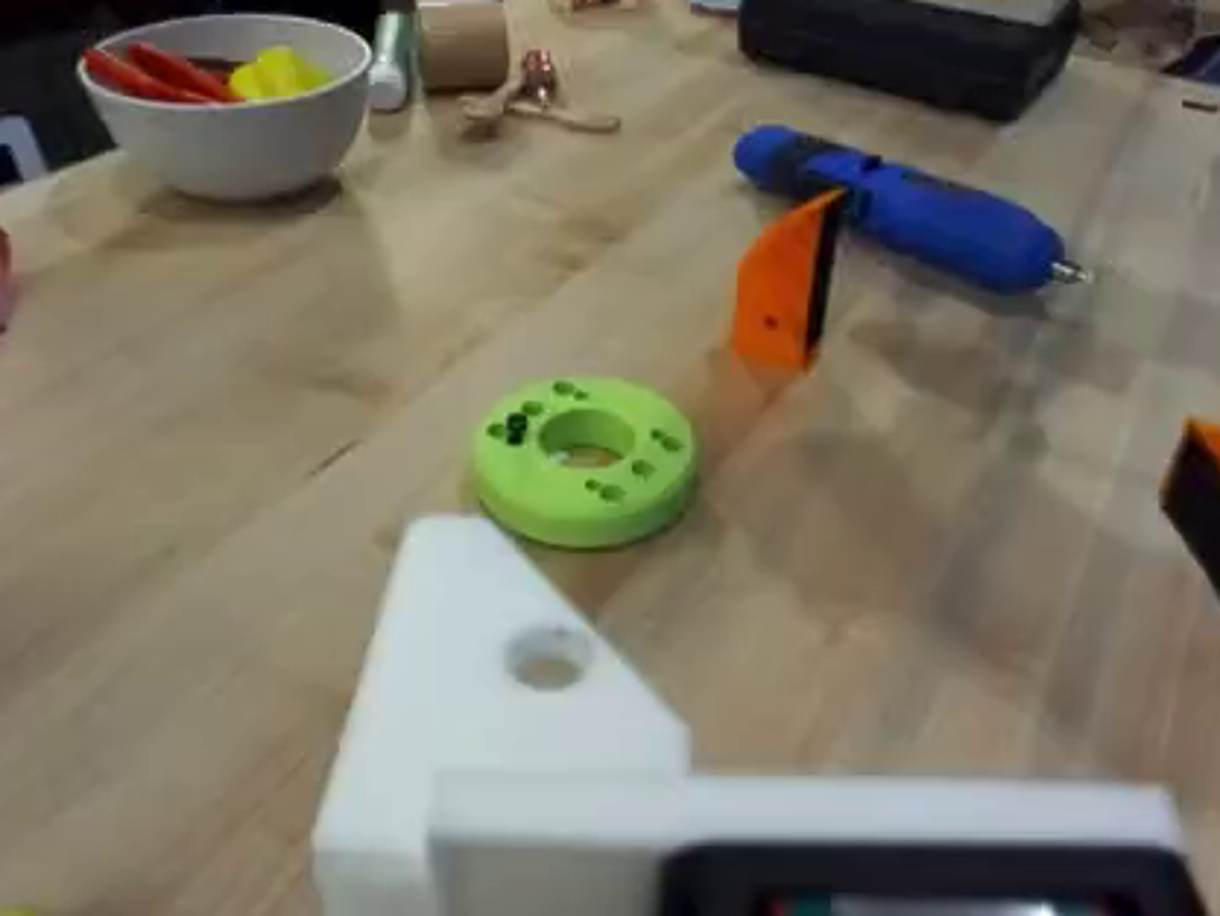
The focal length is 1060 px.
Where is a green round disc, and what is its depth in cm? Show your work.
Pixel: (583, 452)
Opposite edges: (475, 462), (694, 462)
Size in the image = 694 − 475 = 219 px
Actual size ≈ 8.4 cm
Distance from the camera = focal length × actual size / size in the image = 1060 × 8.4 / 219 = 40.7 cm
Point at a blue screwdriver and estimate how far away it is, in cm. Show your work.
Pixel: (934, 218)
Opposite edges: (738, 140), (1089, 280)
Size in the image = √((1089 − 738)² + (280 − 140)²) = 378 px
Actual size ≈ 21.9 cm
Distance from the camera = focal length × actual size / size in the image = 1060 × 21.9 / 378 = 61.4 cm
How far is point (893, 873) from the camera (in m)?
0.11
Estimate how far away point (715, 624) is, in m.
0.38
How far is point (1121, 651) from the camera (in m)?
0.38
